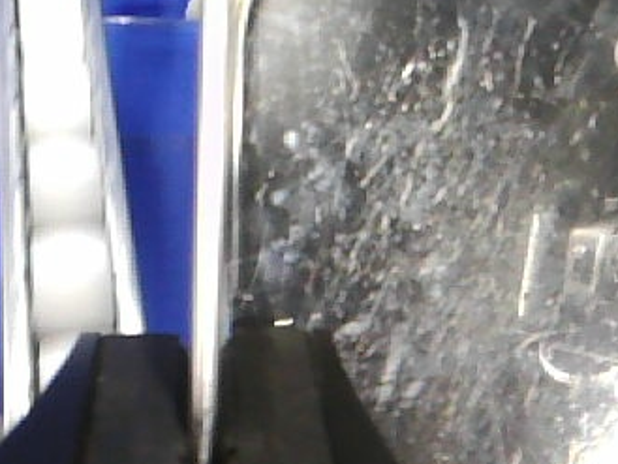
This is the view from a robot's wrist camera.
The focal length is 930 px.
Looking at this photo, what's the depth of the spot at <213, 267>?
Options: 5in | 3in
5in
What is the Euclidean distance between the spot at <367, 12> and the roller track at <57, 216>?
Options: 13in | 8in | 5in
5in
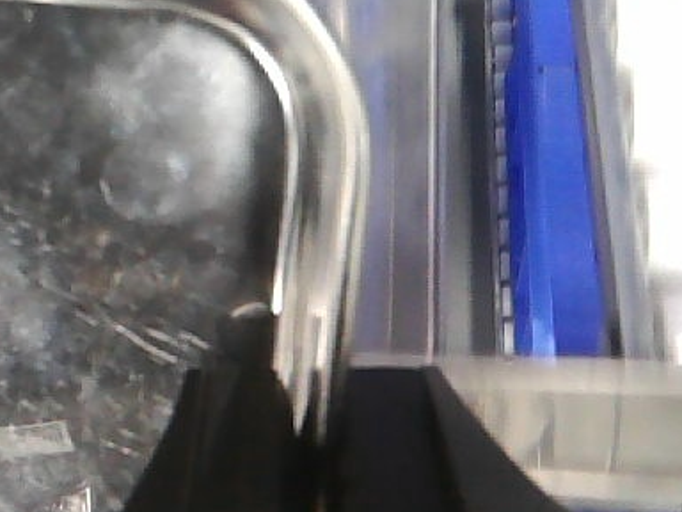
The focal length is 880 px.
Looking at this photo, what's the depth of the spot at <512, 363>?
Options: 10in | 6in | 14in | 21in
10in
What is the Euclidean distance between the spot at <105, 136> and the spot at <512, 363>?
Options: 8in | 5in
5in
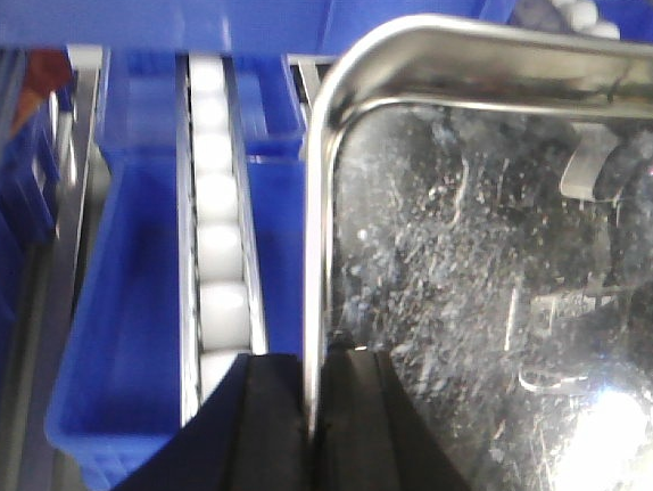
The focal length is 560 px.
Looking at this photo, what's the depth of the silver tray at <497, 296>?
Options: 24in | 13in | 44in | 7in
7in
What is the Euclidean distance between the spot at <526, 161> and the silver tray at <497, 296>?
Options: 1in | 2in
2in
